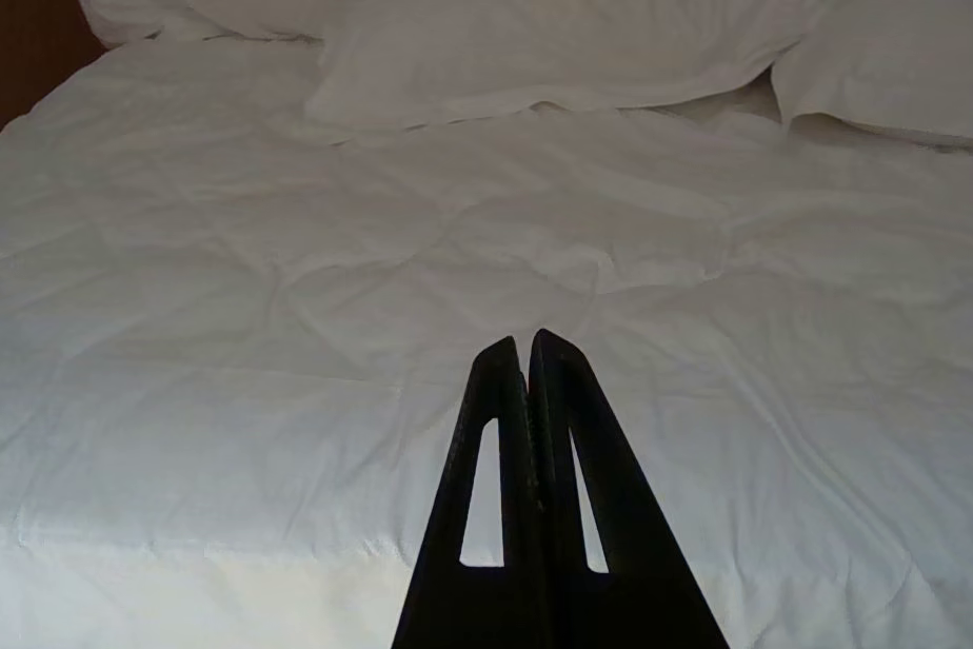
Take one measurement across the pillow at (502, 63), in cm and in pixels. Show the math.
Physical size: about 59.3 cm
Opposite edges: (322, 63), (770, 63)
Size in pixels = 770 - 322 = 448 px
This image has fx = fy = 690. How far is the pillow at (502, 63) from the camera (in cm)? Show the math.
Distance = focal length * physical size / size in pixels = 690 * 59.3 / 448 = 91.3 cm
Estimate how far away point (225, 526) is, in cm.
49.0
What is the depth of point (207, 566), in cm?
49.3
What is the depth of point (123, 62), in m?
1.106
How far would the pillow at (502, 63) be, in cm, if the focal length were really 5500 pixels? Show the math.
Distance = focal length * physical size / size in pixels = 5500 * 59.3 / 448 = 728.0 cm
